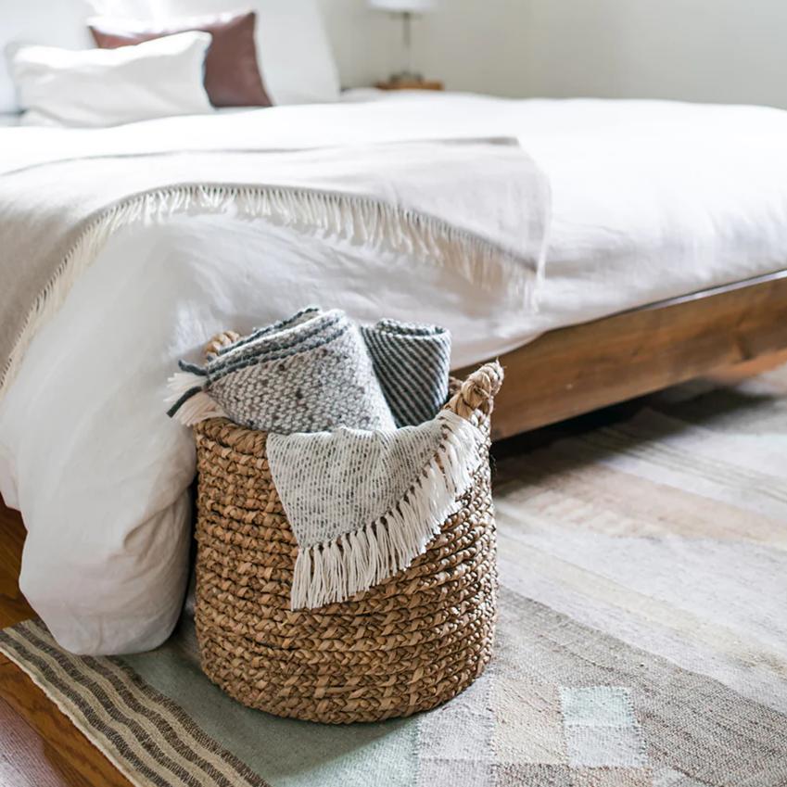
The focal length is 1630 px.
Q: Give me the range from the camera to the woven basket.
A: Approximately 2.52 m.
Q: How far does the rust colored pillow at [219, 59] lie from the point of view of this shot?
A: About 4.74 m.
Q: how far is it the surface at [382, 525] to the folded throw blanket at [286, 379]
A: Roughly 0.27 m in a straight line.
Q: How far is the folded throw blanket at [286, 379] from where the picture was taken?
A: 2.51 m or so.
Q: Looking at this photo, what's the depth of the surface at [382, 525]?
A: The surface at [382, 525] sits about 2.47 m away.
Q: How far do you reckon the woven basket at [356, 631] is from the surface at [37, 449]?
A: That's roughly 0.65 m.
